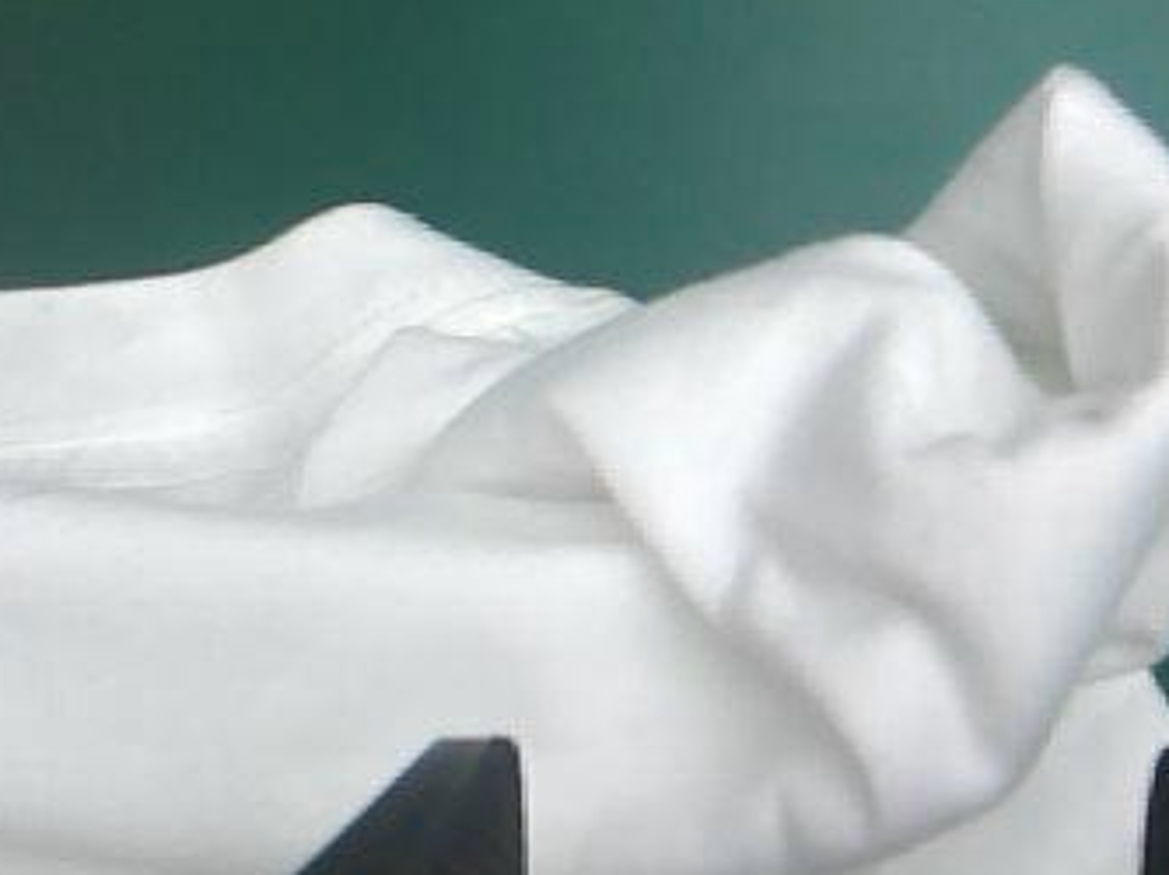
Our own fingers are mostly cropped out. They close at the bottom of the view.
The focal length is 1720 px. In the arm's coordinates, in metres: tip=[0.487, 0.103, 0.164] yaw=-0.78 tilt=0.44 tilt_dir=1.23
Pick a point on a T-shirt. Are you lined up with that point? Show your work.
T-shirt: pixel (120, 603)
Where the gripper would land: (860, 828)
Gap right in the image: about -0.071 m
Gap up in the image: about 0.014 m
Image right, in the arm's axes = (cos(yaw), sin(yaw)) = (cos(-0.78), sin(-0.78)) = (0.711, -0.703)
Image up, in the arm's axes = (-sin(yaw), cos(yaw)) = (0.703, 0.711)
Move = gap right * image right + gap up * image up = -0.071 * (0.711, -0.703) + 0.014 * (0.703, 0.711) = (-0.041, 0.060) m
Goal = tip + move = (0.487, 0.103) + (-0.041, 0.060) = (0.446, 0.163) m
Length of the move = sqrt((-0.041)^2 + 0.060^2) = 0.073 m
Lined up (within 0.02 m)? 0.073 >= 0.02, so no
